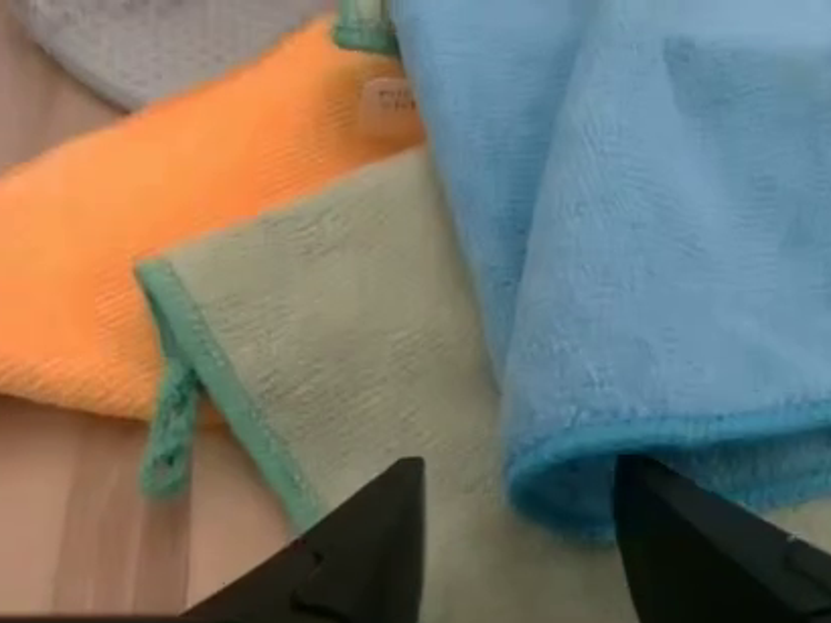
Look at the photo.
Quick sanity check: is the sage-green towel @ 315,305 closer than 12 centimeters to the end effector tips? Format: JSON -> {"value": true}
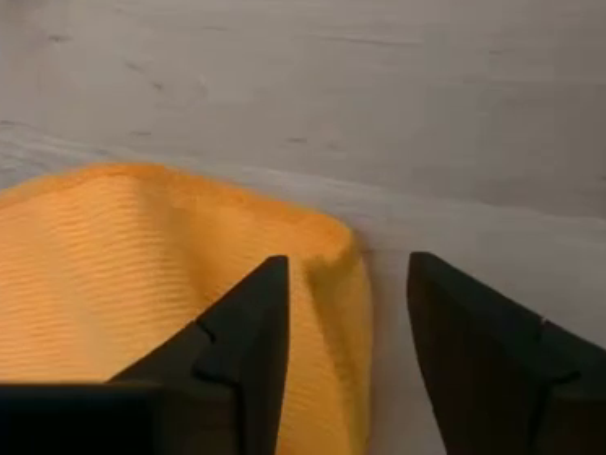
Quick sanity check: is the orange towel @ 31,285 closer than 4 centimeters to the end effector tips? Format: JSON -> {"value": false}
